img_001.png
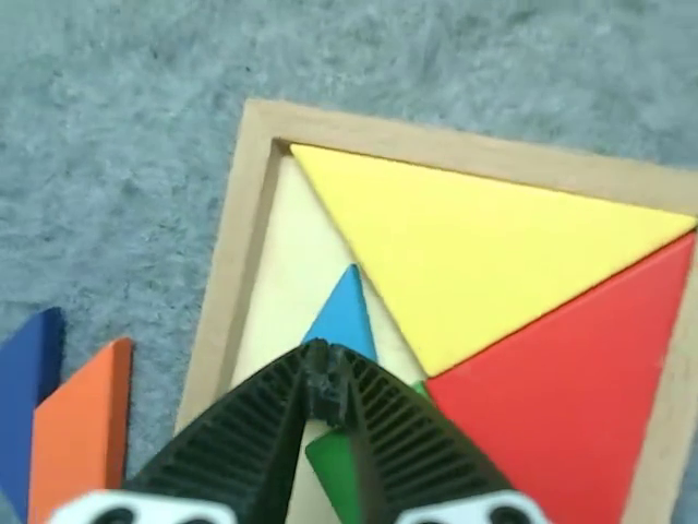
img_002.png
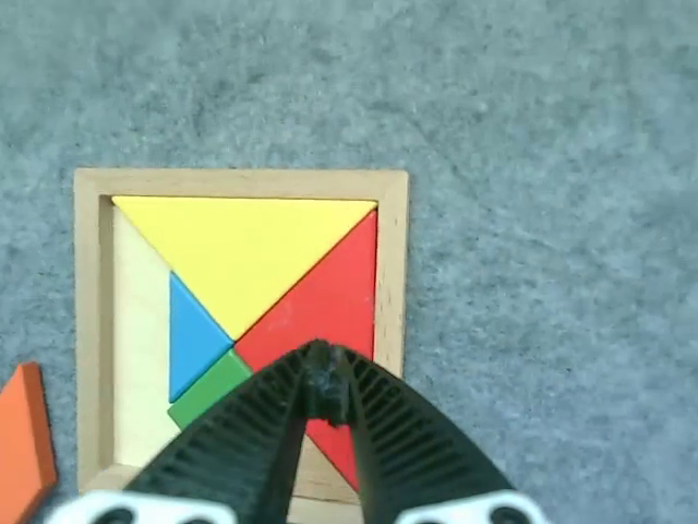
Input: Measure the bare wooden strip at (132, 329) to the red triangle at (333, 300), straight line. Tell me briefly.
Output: Around 8.1 cm.
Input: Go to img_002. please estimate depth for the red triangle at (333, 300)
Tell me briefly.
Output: 16.2 cm, roughly.
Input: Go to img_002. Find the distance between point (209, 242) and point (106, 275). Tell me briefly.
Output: Just about 4.6 cm.
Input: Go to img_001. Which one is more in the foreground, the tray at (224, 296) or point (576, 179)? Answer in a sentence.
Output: That's point (576, 179).
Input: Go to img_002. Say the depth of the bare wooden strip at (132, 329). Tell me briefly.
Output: 18.5 cm, roughly.
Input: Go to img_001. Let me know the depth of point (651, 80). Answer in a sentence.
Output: The camera is 11.7 cm from point (651, 80).
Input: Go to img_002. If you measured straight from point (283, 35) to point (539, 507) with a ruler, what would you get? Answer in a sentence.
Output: My estimate is 18.0 cm.
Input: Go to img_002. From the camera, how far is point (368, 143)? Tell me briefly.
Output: 16.7 cm, roughly.
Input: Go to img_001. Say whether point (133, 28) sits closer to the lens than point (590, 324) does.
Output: no
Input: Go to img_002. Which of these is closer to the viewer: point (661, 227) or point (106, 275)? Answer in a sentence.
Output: The nearer one is point (661, 227).
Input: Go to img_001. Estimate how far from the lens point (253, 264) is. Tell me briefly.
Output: Somewhere near 13.4 cm.
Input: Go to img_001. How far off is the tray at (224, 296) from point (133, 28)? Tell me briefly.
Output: Straight line: 8.8 cm.
